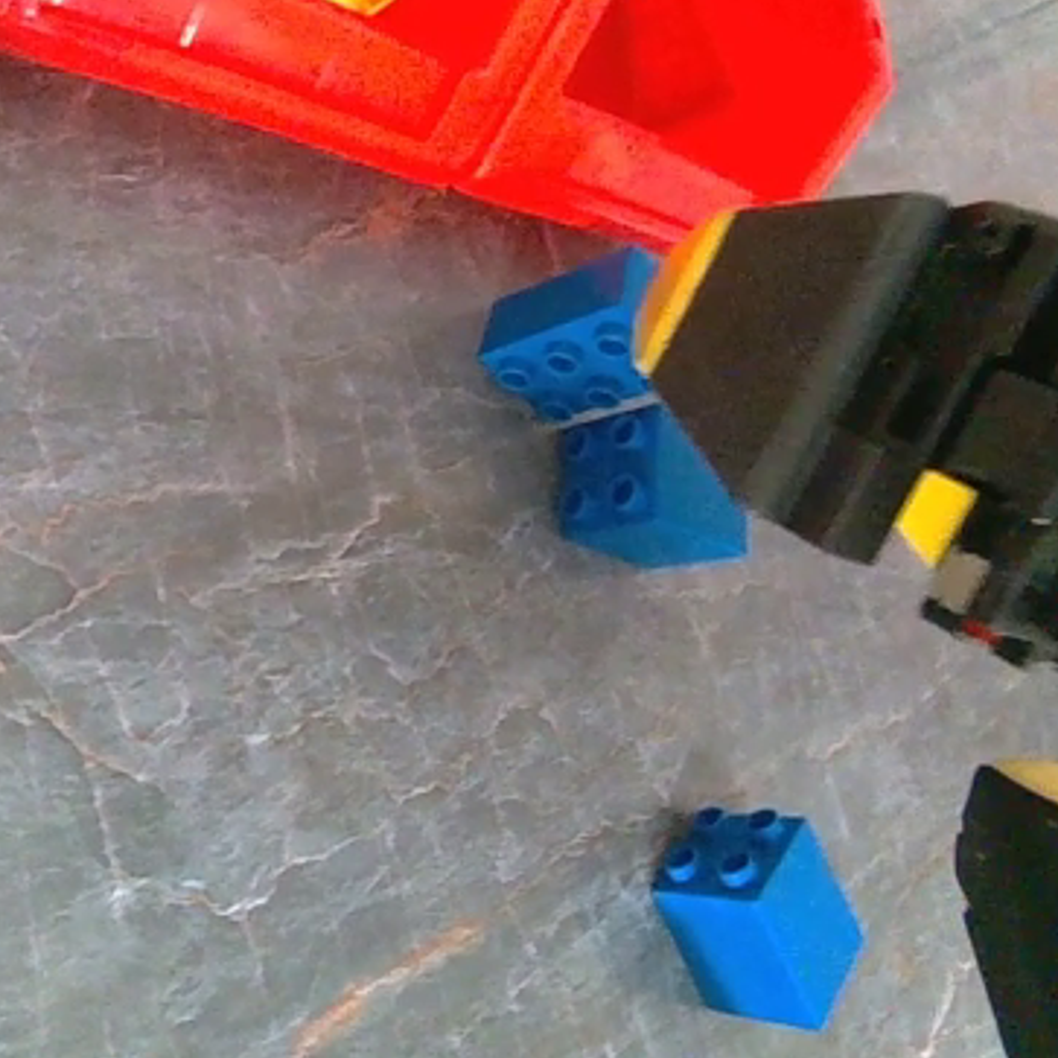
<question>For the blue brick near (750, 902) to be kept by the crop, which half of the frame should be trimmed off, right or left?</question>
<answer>left</answer>
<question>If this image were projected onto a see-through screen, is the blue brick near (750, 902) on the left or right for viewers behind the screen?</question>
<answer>left</answer>
